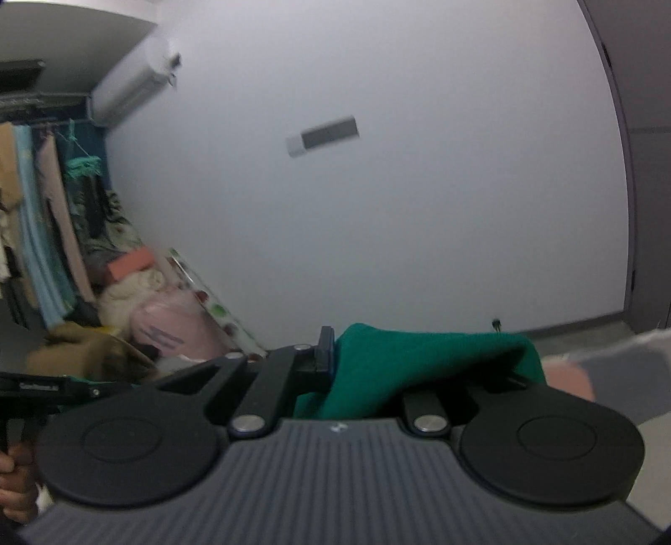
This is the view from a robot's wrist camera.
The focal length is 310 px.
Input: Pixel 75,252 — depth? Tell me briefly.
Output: Pixel 75,252 sits 108 centimetres from the camera.
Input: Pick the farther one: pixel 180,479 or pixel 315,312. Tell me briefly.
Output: Comparing how far pixel 180,479 and pixel 315,312 are from the camera, the farther is pixel 315,312.
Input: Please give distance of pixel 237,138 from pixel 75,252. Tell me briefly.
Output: The distance from pixel 237,138 to pixel 75,252 is 99 centimetres.
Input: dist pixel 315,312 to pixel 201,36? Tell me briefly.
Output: The Euclidean distance from pixel 315,312 to pixel 201,36 measures 165 centimetres.
